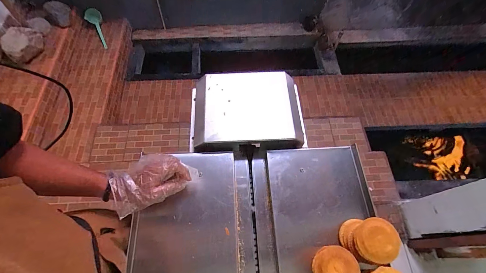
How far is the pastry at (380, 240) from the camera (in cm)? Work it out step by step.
Edge pixels: (353, 241), (401, 241)
Physical size ≈ 8.5 cm
Apparent size = 401 − 353 = 48 px
Focal length ≈ 240 px
Distance from the camera = focal length × physical size ÷ apparent size = 240 × 8.5 ÷ 48 = 42.5 cm
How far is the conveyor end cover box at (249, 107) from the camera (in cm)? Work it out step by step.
Edge pixels: (194, 111), (301, 111)
Physical size ≈ 27.7 cm
Apparent size = 301 − 194 = 107 px
Distance from the camera = focal length × physical size ÷ apparent size = 240 × 27.7 ÷ 107 = 62.1 cm
